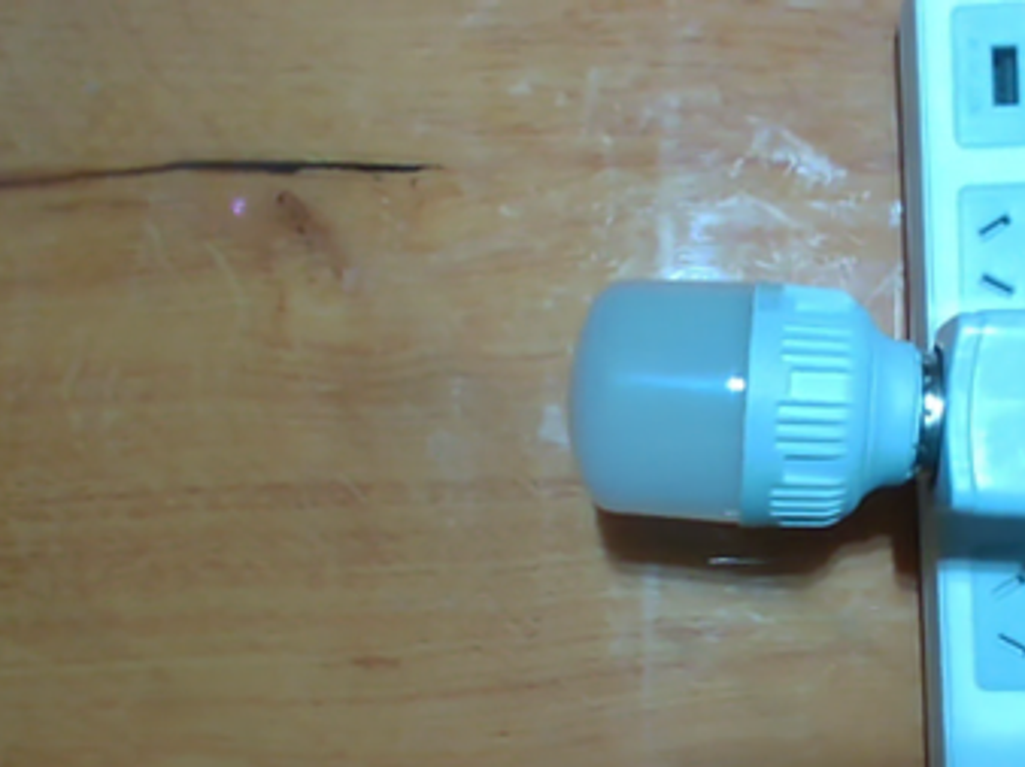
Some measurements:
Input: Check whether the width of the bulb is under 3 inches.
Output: yes
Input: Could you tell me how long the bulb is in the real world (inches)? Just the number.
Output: 2.7
